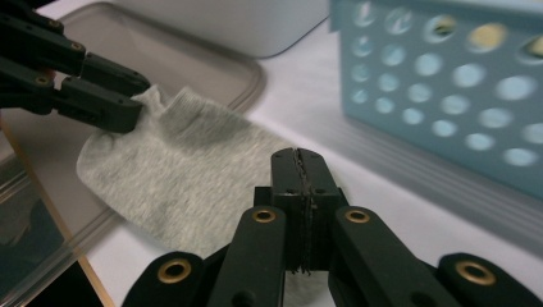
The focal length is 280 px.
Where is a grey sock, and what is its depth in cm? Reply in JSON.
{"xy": [176, 172], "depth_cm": 15.3}
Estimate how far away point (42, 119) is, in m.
0.227
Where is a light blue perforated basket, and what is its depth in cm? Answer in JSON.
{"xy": [442, 58], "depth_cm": 10.7}
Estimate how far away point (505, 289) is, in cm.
5.0
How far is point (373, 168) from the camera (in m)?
0.148
